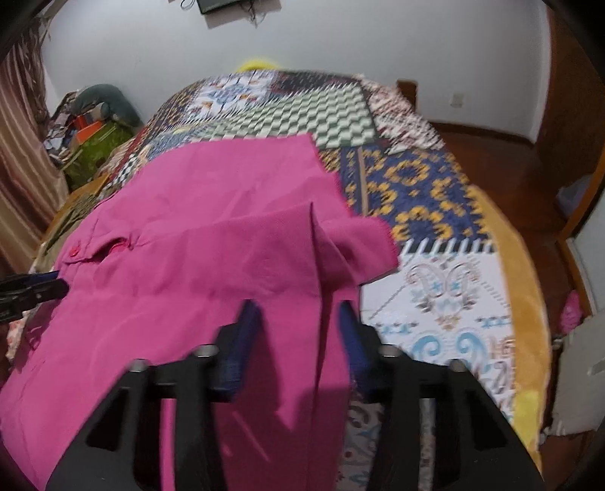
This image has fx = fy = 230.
The vector from the pink pants at column 212, row 246 to the surface at column 214, row 270 has a length of 15 millimetres.
In camera coordinates, the surface at column 328, row 303 has a depth of 125 millimetres.
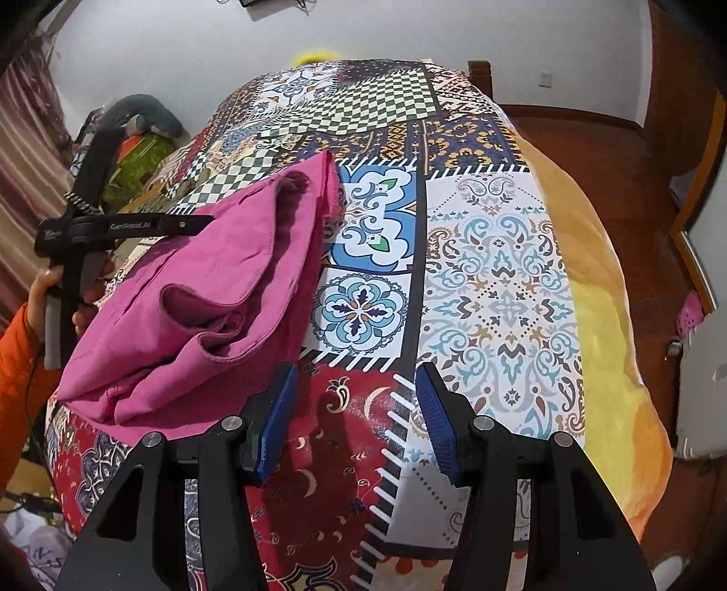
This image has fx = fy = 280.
The vector from the surface at column 410, row 488 to the surface at column 312, row 408 has a length of 66 millimetres.
In camera coordinates, the surface at column 235, row 463 has a depth of 62 millimetres.
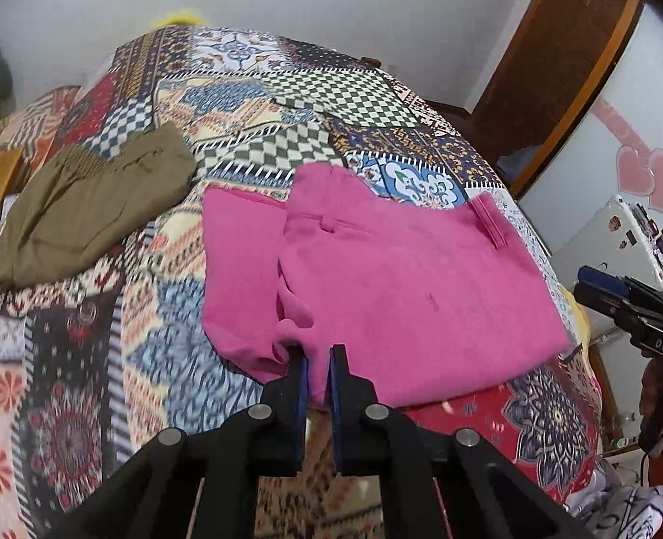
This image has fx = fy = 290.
The vector from the surface at column 87, row 322 to the pink pants at column 394, row 280 has a length of 232 millimetres.
In camera coordinates, the pink pants at column 394, row 280 has a depth of 164 millimetres.
